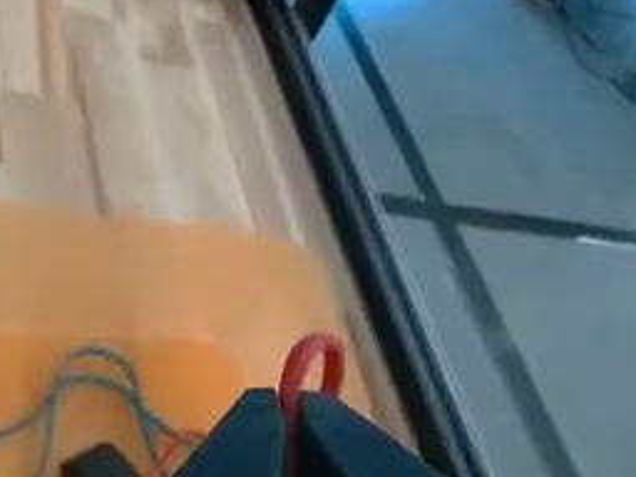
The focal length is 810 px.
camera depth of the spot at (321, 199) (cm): 48
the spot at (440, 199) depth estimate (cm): 220
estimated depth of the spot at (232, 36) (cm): 55
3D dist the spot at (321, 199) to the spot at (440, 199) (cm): 175
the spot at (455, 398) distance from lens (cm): 40
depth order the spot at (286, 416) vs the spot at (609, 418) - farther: spot at (609, 418)
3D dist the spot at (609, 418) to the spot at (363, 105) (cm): 104
